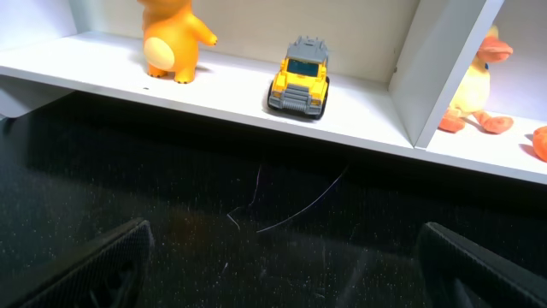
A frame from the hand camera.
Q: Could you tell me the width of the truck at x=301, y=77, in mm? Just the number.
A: 53
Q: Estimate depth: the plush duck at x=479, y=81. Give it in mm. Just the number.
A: 322
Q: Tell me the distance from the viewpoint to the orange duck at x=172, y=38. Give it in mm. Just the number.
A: 308
